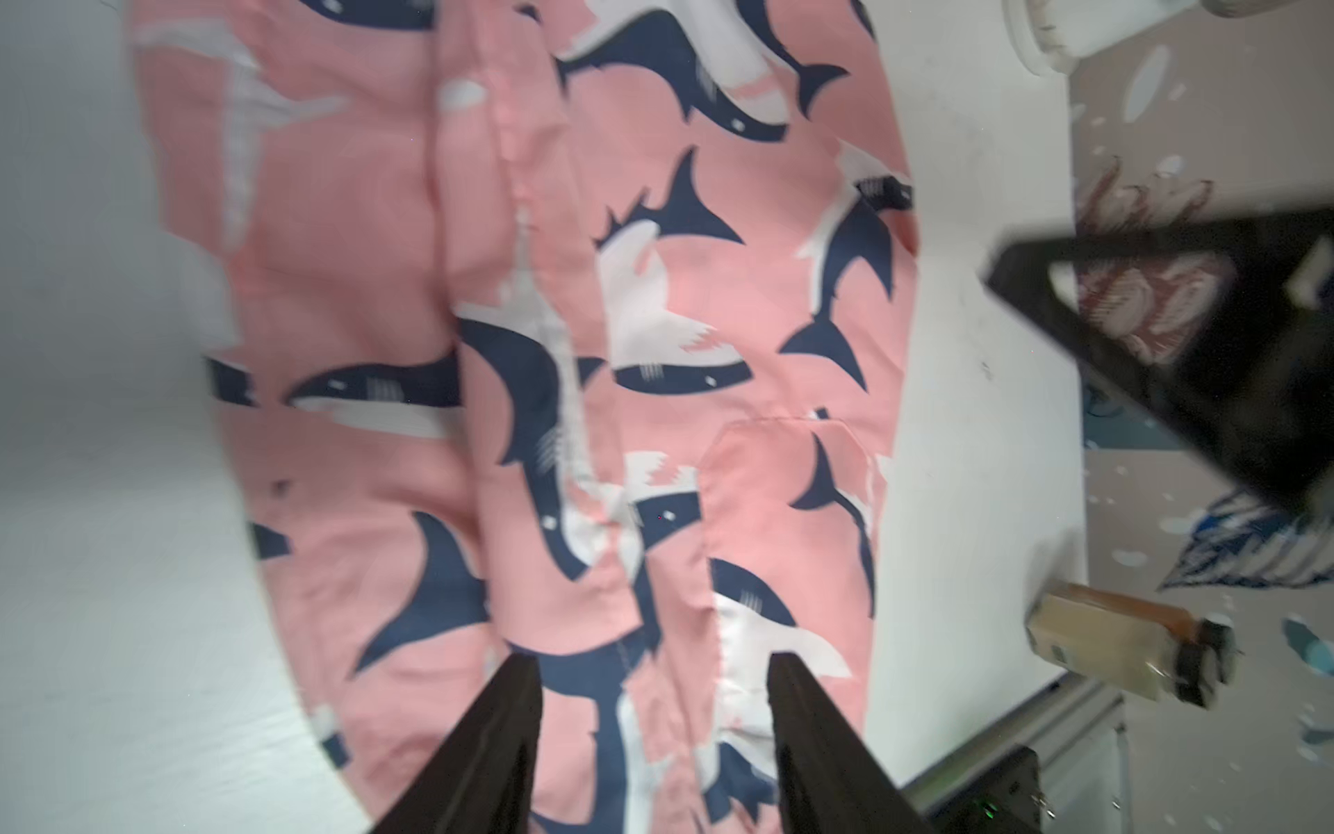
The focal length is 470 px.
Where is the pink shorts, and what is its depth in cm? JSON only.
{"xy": [544, 233], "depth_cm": 18.5}
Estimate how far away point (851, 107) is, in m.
0.252
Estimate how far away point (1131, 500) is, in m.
0.511
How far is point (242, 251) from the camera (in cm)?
15.8
